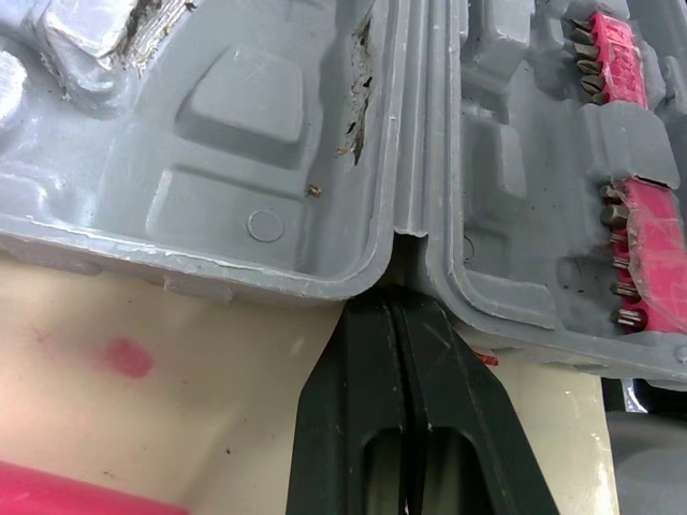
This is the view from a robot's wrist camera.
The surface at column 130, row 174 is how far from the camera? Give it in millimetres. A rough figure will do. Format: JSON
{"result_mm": 88}
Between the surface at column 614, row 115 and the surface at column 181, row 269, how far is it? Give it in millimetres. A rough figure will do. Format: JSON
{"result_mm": 129}
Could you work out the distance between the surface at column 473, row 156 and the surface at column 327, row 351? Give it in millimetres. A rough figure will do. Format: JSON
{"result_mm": 69}
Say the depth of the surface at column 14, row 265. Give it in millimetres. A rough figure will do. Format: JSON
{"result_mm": 80}
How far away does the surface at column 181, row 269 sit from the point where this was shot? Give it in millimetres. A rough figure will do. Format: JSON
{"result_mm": 71}
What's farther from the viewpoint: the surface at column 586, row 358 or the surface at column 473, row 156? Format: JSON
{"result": "surface at column 473, row 156"}
